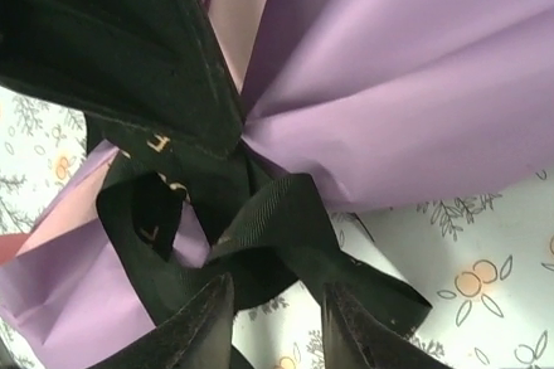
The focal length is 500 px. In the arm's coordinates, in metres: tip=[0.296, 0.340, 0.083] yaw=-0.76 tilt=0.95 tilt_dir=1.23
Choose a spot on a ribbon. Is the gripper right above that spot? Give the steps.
Ribbon: pixel (273, 223)
Where the gripper would land: (359, 269)
Gap right in the image: about -0.008 m
Gap up in the image: about 0.020 m
Image right, in the arm's axes = (cos(yaw), sin(yaw)) = (cos(-0.76), sin(-0.76)) = (0.725, -0.689)
Image up, in the arm's axes = (-sin(yaw), cos(yaw)) = (0.689, 0.725)
Move = gap right * image right + gap up * image up = -0.008 * (0.725, -0.689) + 0.020 * (0.689, 0.725) = (0.008, 0.020) m
Goal = tip + move = (0.296, 0.340) + (0.008, 0.020) = (0.304, 0.360) m
Length of the move = sqrt(0.008^2 + 0.020^2) = 0.022 m
Lined up (within 0.02 m)? 0.022 >= 0.02, so no
